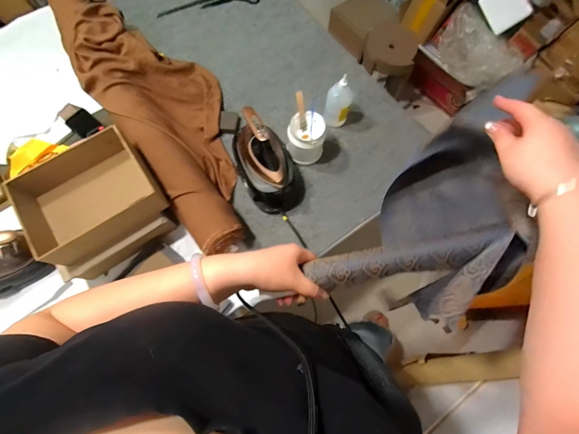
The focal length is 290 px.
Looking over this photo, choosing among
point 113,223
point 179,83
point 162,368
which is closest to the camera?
point 162,368

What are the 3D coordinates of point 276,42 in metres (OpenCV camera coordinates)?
(-0.049, -0.642, 1.069)

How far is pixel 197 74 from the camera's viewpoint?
1.035 m

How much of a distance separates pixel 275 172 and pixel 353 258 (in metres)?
0.416

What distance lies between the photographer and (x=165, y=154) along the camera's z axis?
84.4cm

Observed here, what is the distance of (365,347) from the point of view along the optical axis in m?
0.495

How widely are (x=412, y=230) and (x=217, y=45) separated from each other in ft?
3.310

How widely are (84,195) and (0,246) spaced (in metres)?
0.214

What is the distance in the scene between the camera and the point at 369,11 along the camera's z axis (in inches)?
72.61

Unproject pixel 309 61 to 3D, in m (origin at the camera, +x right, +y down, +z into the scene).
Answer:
(0.075, -0.569, 1.065)

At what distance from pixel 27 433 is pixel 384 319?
4.703ft

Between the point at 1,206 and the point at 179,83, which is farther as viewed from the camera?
the point at 179,83

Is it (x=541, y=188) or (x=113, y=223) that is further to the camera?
(x=113, y=223)

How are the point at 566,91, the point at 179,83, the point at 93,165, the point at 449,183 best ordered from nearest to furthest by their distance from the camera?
the point at 449,183 → the point at 93,165 → the point at 179,83 → the point at 566,91

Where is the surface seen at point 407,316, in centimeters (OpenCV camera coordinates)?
(59.7, 50.3, 147.2)

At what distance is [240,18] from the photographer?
1127mm

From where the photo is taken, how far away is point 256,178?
31.82 inches

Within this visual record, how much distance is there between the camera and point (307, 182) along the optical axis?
3.045 ft

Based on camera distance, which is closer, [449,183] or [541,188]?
[541,188]

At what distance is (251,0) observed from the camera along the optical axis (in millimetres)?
1175

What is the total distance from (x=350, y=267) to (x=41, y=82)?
1.359m

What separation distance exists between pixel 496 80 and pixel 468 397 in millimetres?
1454

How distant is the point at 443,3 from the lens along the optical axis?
1.466 m
